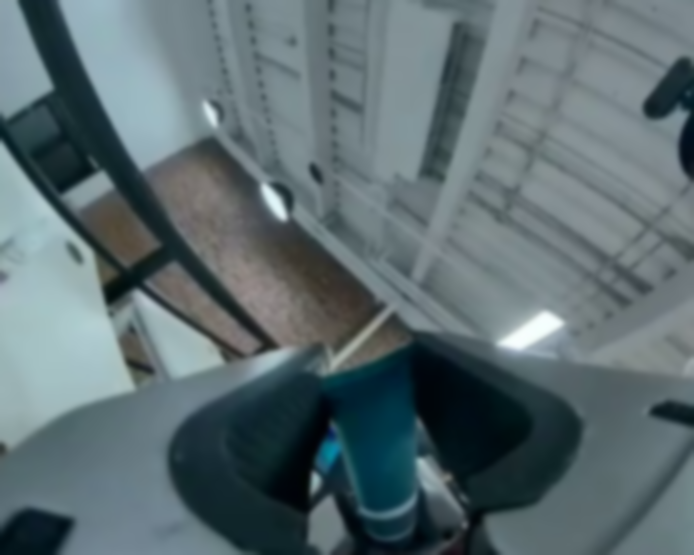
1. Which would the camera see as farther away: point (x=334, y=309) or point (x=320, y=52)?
point (x=334, y=309)
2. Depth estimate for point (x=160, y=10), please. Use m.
2.87
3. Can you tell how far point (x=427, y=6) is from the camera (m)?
1.16
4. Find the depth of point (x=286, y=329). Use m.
4.09
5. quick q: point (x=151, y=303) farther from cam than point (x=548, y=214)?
no
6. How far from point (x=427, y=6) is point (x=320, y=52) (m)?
1.51
